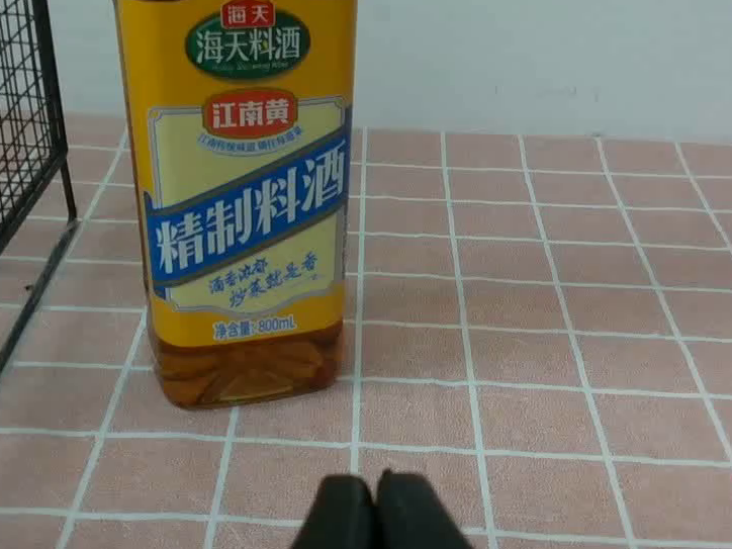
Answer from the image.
(1) Need to know if point column 57, row 188 is further from the camera than point column 324, row 546.
Solution: Yes.
(2) the depth at point column 467, row 526?
Solution: About 0.379 metres.
(3) How far off is point column 243, row 500 from whoever took this picture?
Solution: About 0.387 metres.
(4) What's the distance from my viewpoint to point column 631, row 73?
Solution: About 0.680 metres.
